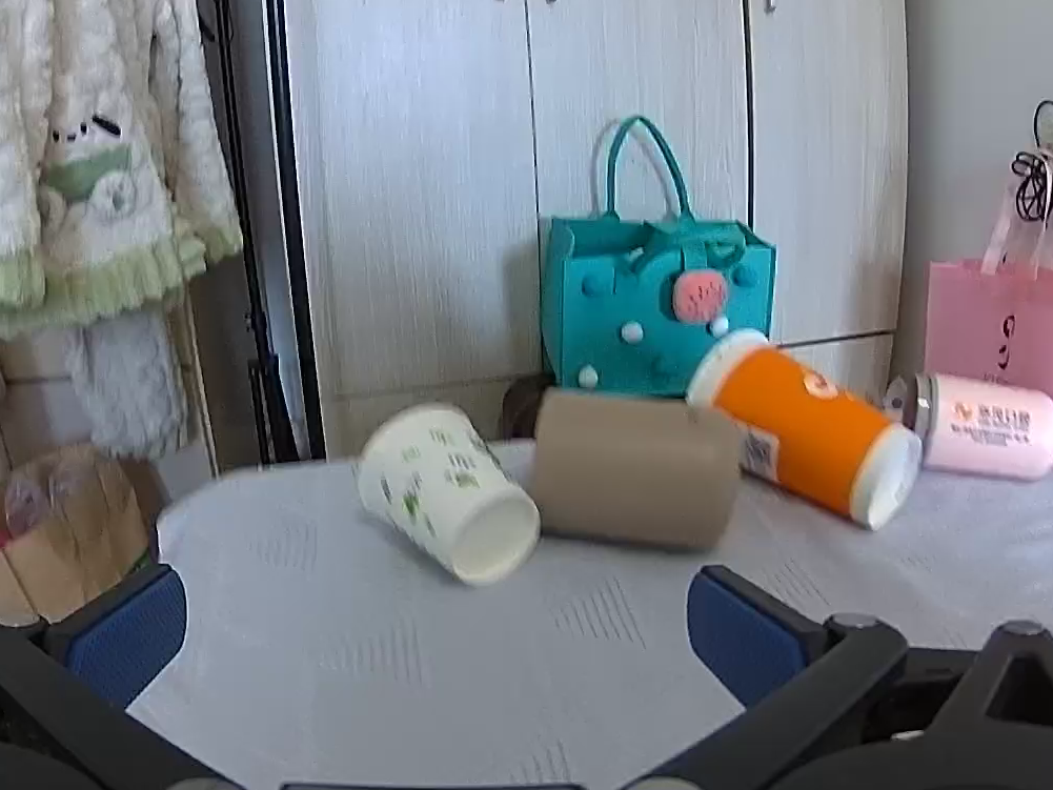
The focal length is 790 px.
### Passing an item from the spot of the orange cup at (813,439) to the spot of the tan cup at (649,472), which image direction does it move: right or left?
left

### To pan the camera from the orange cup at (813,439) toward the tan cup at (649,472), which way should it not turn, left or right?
right

